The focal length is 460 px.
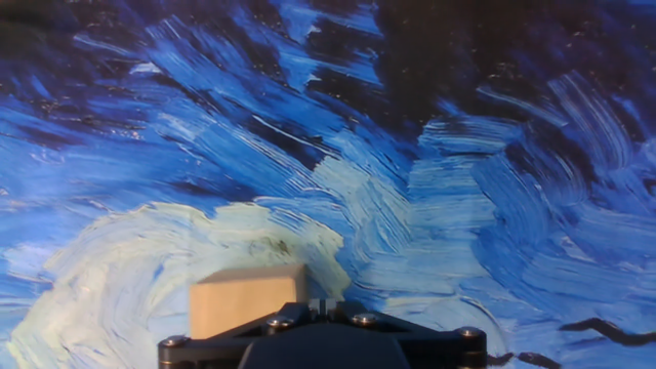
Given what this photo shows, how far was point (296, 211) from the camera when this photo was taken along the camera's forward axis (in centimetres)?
30.8

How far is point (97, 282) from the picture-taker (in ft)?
1.00

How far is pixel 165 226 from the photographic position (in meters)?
0.31

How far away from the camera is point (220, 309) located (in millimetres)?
247

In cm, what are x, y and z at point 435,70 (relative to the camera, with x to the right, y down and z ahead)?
(7.1, -7.5, 31.5)

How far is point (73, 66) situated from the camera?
314 mm

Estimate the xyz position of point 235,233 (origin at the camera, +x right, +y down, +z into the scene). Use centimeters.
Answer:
(-6.4, 3.5, 30.7)

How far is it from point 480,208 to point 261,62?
0.18 m

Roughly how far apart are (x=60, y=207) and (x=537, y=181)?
1.039ft

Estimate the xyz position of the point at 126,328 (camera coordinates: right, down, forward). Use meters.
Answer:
(-0.133, 0.096, 0.303)

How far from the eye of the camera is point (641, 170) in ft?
1.02

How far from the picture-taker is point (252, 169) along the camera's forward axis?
0.31 metres

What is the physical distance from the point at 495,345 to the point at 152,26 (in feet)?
1.02

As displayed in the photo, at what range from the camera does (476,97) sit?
314 mm

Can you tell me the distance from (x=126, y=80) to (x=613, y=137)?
0.33 metres

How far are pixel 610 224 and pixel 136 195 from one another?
315 millimetres

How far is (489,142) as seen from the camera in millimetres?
311

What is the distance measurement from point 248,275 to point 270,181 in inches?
2.66
